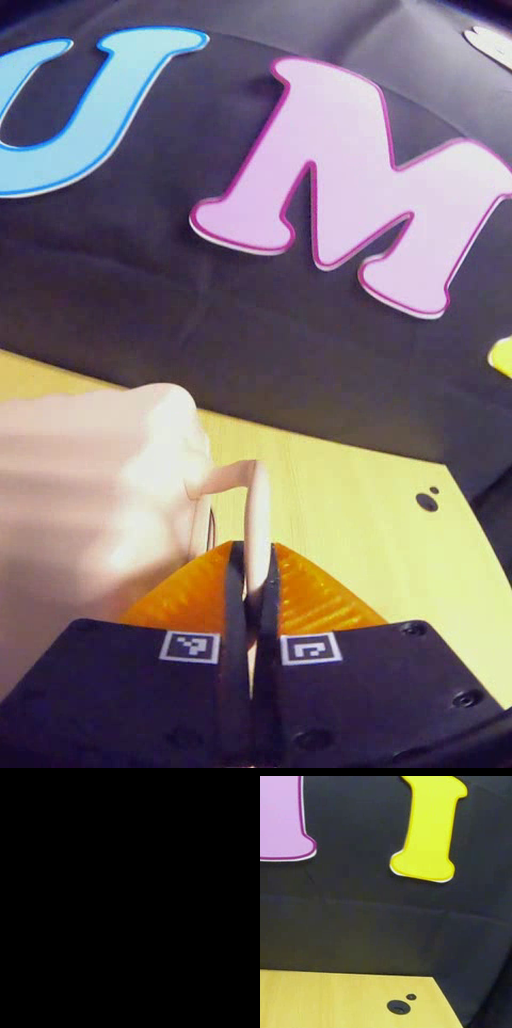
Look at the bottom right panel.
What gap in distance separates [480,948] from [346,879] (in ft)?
1.47

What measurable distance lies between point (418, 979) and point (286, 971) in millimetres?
378

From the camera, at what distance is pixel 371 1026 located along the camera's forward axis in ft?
1.67

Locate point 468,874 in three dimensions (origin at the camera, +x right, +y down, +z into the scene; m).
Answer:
(0.210, -0.086, 0.656)

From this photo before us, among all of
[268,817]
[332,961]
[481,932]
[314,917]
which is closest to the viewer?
[268,817]

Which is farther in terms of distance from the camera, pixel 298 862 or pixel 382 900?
pixel 382 900

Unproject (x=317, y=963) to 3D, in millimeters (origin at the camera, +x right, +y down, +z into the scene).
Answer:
(-171, 174, 649)

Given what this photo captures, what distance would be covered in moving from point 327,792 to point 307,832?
10.3 cm

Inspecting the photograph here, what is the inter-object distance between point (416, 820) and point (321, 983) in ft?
1.62

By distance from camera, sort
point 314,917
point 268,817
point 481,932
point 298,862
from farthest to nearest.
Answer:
point 481,932, point 314,917, point 298,862, point 268,817

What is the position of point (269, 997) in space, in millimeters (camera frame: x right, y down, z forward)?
(-254, 242, 528)

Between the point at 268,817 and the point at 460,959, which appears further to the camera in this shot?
the point at 460,959

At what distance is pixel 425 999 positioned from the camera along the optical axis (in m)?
0.65

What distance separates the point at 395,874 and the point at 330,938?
0.745 ft

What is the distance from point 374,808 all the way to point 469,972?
56.4cm

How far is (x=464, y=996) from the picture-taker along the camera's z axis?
2.666 feet

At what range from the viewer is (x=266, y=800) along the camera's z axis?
1.482 ft

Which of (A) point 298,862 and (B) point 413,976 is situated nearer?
(A) point 298,862

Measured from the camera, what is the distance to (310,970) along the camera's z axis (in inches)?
25.71

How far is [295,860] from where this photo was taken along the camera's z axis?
20.35 inches

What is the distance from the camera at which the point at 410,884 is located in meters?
0.62

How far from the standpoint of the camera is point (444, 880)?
0.64 metres

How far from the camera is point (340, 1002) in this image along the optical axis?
22.47 inches
